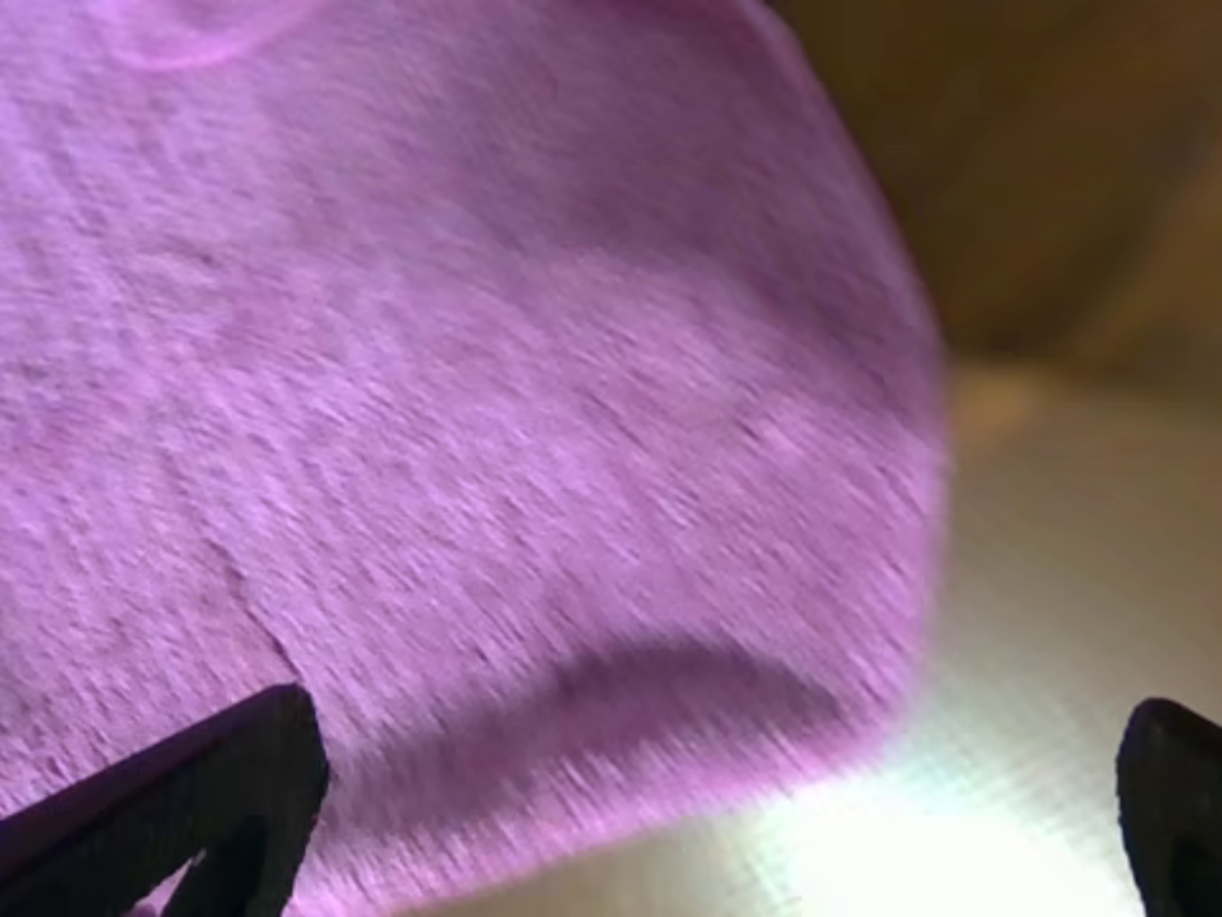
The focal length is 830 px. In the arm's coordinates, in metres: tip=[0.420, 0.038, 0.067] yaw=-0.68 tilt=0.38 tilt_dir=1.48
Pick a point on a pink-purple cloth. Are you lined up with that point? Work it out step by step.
Pink-purple cloth: at (423, 360)
Where the gripper would land: (796, 584)
Offset right in the picture ≈ -0.083 m
Offset up in the picture ≈ 0.045 m
Picture right, in the arm's axes = (cos(yaw), sin(yaw)) = (cos(-0.68), sin(-0.68)) = (0.778, -0.629)
Picture up, in the arm's axes = (-sin(yaw), cos(yaw)) = (0.629, 0.778)
Move = offset right × picture right + offset up × picture up = -0.083 × (0.778, -0.629) + 0.045 × (0.629, 0.778) = (-0.036, 0.087) m
Goal = tip + move = (0.420, 0.038) + (-0.036, 0.087) = (0.384, 0.125) m
Length of the move = √((-0.036)² + 0.087²) = 0.094 m
Lined up (within 0.02 m)? 0.094 ≥ 0.02, so no
